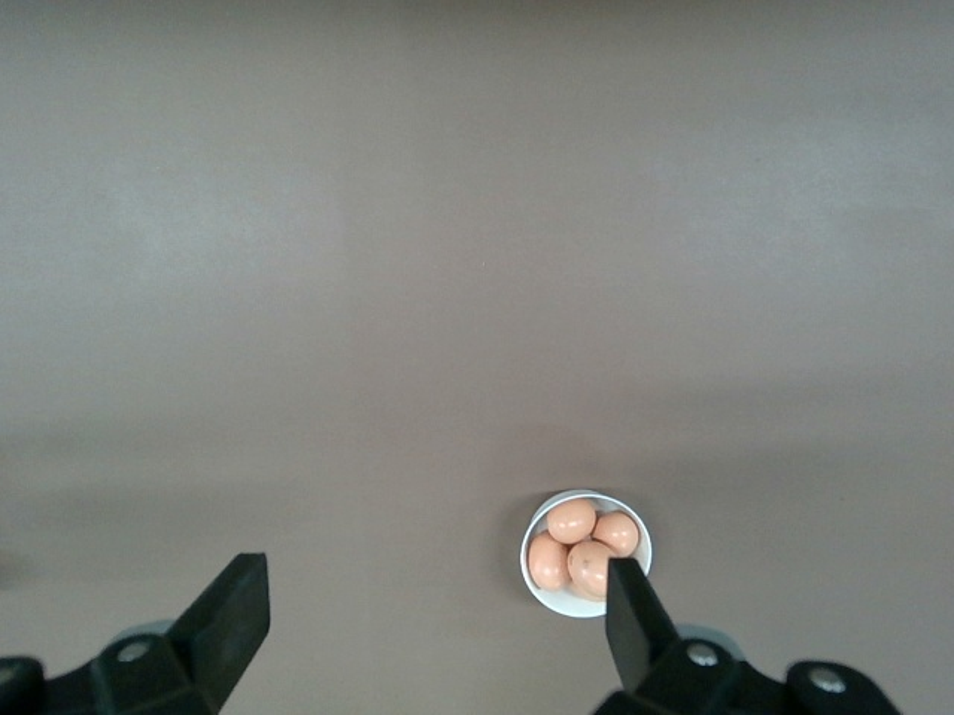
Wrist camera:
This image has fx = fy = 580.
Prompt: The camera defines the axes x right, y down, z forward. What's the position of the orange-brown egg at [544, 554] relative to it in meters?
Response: [0.058, 0.175, 0.517]

